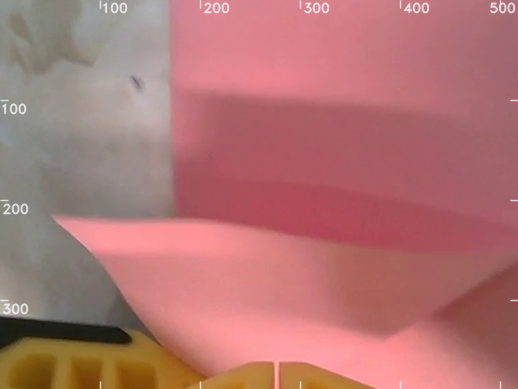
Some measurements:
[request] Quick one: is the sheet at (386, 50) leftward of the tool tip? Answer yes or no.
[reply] no
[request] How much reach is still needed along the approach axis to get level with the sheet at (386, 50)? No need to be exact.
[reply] approx. 3 cm
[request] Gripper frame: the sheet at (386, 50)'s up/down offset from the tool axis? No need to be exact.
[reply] up 5 cm
